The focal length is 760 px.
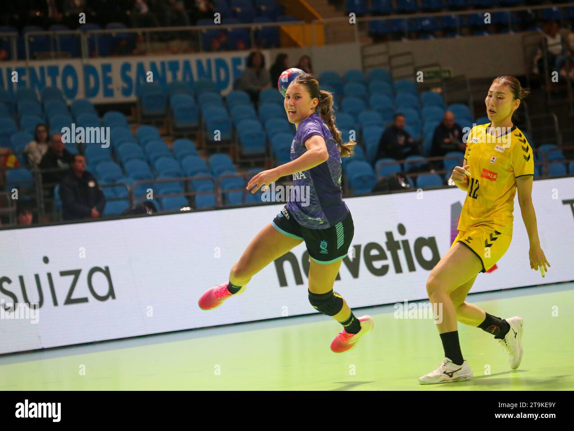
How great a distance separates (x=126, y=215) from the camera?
8.80 meters

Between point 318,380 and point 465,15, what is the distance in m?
16.3

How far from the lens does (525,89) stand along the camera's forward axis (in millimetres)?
5676

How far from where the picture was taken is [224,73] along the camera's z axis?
16310 mm

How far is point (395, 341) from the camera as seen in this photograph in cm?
737

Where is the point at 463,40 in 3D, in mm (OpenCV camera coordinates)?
(4254, -4205, 18415)

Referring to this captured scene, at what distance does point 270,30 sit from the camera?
17687 millimetres

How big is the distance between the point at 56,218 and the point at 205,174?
2.64 meters

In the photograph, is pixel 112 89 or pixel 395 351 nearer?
pixel 395 351

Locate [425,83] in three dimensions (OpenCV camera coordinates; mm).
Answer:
(3197, -3047, 17616)

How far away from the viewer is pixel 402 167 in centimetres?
1416

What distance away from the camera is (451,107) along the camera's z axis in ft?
53.2

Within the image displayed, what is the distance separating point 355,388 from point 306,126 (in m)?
1.85

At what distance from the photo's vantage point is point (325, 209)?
5.62 meters

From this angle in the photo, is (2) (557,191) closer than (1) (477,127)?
No

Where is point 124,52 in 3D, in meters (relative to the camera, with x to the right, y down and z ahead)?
(-3.36, -3.35, 15.72)

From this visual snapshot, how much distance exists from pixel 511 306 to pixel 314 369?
3.65m

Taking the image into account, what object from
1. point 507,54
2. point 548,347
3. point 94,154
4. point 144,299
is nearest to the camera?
point 548,347

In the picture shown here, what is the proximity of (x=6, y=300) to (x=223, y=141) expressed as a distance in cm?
726

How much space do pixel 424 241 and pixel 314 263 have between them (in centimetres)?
452

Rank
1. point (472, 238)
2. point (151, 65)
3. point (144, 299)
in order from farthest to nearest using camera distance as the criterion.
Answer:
point (151, 65)
point (144, 299)
point (472, 238)

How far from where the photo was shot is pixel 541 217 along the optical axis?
1054cm

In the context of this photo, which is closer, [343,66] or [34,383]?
[34,383]
